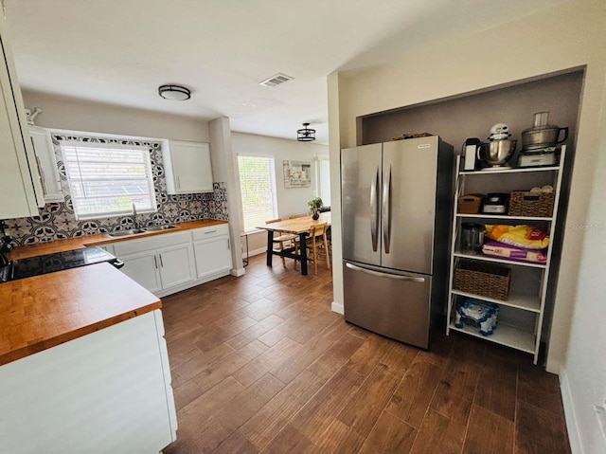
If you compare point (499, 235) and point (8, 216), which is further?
point (499, 235)

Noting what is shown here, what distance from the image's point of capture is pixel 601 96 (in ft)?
4.82

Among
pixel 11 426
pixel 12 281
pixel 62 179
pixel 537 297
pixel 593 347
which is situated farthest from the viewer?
pixel 62 179

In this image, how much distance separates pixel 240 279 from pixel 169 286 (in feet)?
3.24

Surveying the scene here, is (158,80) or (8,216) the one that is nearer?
(8,216)

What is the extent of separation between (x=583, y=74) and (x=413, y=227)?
1.39 metres

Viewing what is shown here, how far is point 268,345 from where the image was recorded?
2.26 meters

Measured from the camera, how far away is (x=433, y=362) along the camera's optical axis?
197 centimetres

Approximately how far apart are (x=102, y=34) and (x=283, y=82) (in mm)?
1409

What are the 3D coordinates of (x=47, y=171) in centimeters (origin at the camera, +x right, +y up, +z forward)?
(-252, 55, 247)

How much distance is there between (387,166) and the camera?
1996 millimetres

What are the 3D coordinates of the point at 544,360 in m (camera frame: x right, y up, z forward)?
(1.82, -1.01, 1.89)

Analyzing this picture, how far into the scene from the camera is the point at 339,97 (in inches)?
93.2

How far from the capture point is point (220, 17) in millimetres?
1500

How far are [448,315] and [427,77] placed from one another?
2.01 metres

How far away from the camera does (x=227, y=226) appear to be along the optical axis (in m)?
3.89

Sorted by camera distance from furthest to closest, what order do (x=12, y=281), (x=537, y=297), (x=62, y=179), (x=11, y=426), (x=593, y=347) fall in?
(x=62, y=179), (x=537, y=297), (x=12, y=281), (x=593, y=347), (x=11, y=426)

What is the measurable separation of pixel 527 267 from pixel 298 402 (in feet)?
6.95

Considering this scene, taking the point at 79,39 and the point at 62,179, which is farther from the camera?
the point at 62,179

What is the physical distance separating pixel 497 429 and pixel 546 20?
8.15 feet

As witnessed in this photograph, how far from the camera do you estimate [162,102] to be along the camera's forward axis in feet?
9.70

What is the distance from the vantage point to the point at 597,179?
56.7 inches

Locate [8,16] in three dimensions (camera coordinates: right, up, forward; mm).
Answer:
(-1638, 1171, 1396)
